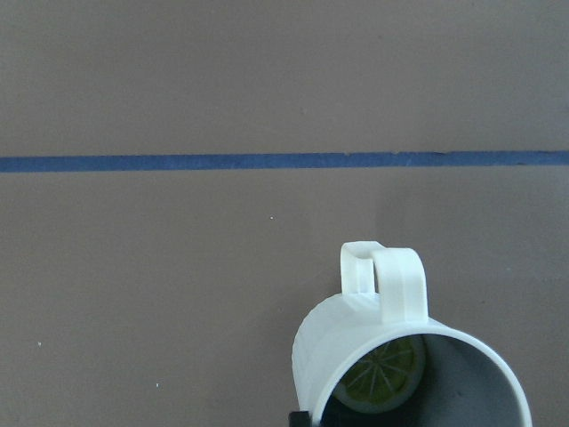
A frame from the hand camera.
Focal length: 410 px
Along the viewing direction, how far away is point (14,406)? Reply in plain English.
Point (14,406) has a depth from the camera of 26 cm.
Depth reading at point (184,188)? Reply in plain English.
Point (184,188) sits 27 cm from the camera.
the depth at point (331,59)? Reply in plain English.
Point (331,59) is at a depth of 28 cm.
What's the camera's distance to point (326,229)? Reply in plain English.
The distance from the camera to point (326,229) is 27 cm.
